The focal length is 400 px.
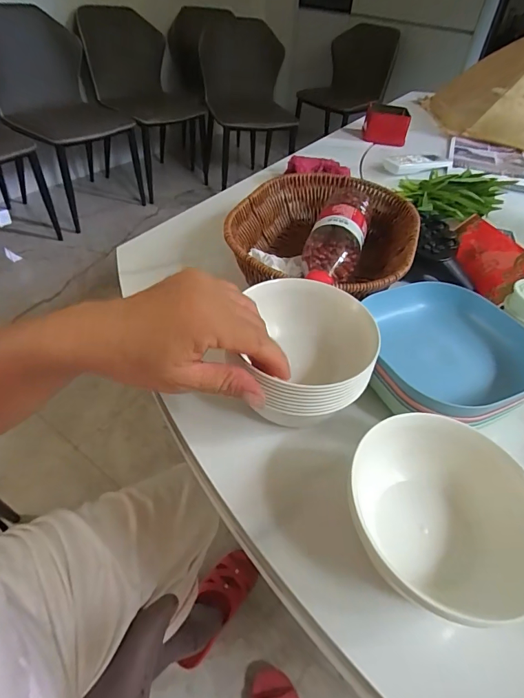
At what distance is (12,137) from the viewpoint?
178.2 cm

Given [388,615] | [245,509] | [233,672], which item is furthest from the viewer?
[233,672]

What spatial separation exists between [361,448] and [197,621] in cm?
76.6

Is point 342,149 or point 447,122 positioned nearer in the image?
point 342,149

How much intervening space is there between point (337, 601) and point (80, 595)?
32.1 cm

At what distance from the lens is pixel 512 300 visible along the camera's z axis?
14.77 inches

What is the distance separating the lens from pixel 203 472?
0.297 meters

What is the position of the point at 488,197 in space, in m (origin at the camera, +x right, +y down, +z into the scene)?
(0.338, -0.228, 0.566)

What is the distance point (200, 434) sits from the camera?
12.48 inches

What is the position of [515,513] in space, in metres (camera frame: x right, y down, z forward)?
(0.157, 0.100, 0.255)

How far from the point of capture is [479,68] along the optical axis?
3.578 feet

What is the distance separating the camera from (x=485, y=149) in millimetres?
886

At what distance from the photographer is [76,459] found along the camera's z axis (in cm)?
114.6

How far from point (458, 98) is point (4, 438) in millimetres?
1666

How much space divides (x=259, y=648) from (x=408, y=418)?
0.808 m

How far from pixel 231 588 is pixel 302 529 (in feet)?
2.339

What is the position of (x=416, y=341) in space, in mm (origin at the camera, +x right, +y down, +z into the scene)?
(147, -9, 375)

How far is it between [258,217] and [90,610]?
1.532 feet

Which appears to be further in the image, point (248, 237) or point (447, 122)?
point (447, 122)

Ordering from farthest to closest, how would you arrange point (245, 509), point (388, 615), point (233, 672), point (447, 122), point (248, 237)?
1. point (447, 122)
2. point (233, 672)
3. point (248, 237)
4. point (245, 509)
5. point (388, 615)

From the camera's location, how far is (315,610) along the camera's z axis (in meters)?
0.244

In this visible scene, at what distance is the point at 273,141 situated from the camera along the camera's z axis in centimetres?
227.7

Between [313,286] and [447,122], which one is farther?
[447,122]
